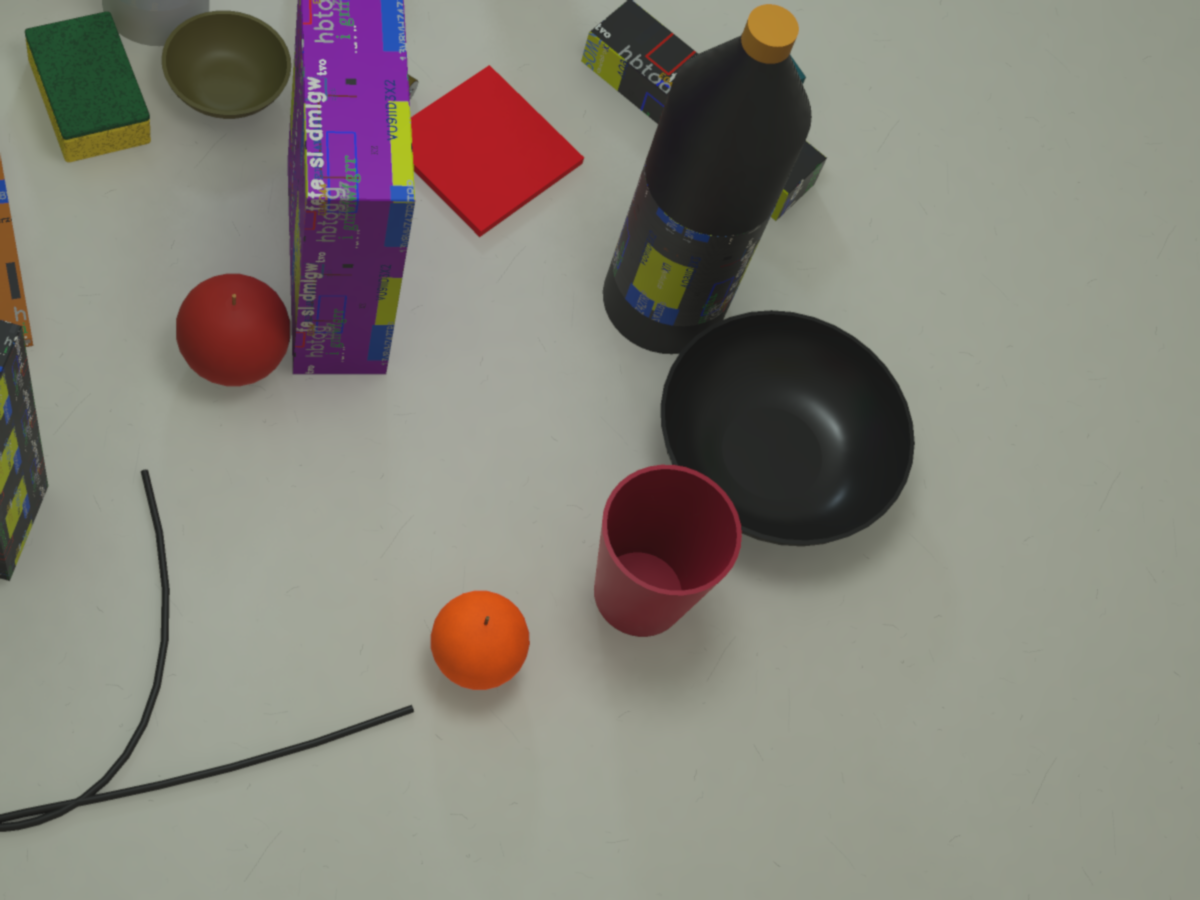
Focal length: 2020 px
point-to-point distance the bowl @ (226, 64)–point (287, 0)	0.08 meters.
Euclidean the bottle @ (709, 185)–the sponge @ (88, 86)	0.45 meters.
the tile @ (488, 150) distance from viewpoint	1.44 meters.
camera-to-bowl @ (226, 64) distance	1.44 meters.
